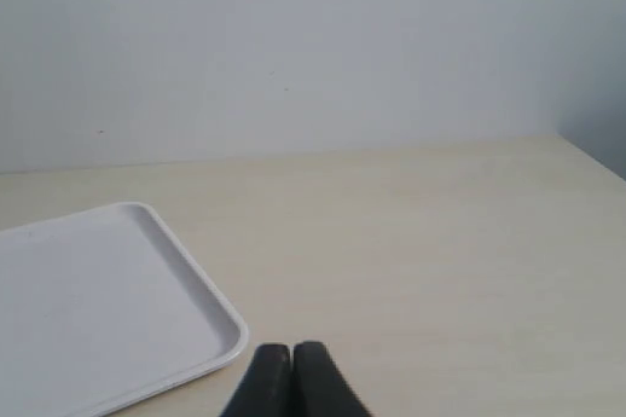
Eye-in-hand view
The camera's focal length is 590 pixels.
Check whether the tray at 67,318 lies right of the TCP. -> no
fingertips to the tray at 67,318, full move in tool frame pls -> 6.3 inches to the left, 5.9 inches down, 11.7 inches forward
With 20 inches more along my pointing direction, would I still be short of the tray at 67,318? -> no
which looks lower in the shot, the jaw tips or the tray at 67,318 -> the jaw tips
